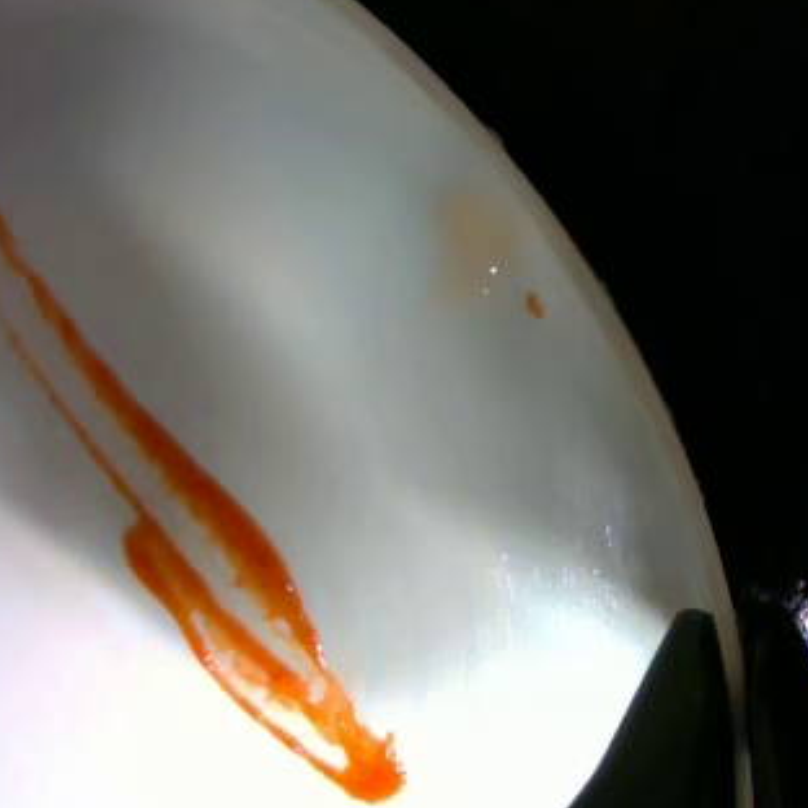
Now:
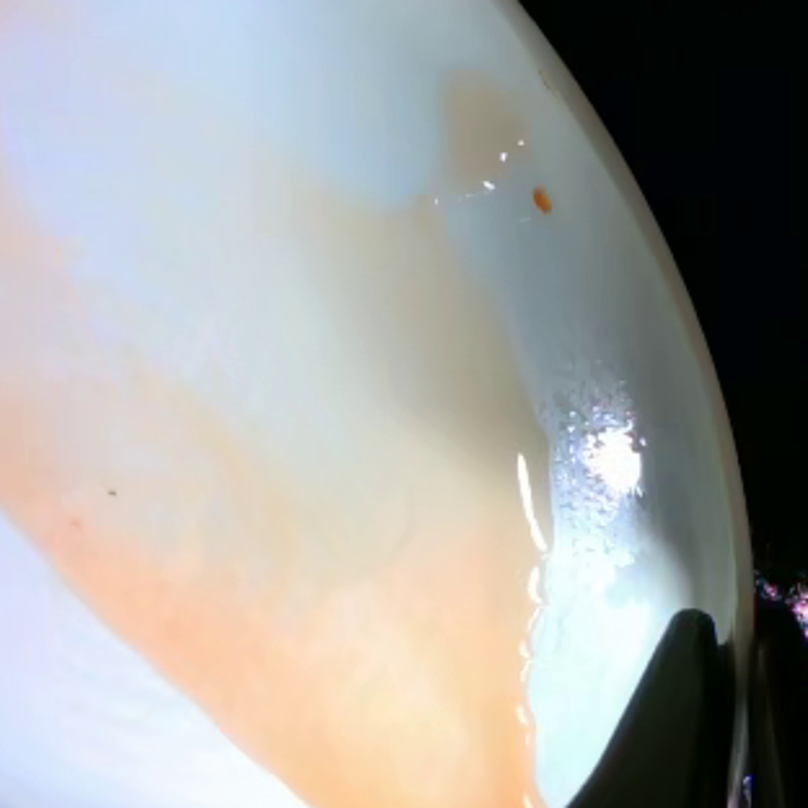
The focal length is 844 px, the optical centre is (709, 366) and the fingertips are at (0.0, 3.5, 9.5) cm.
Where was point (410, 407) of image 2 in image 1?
[421, 488]
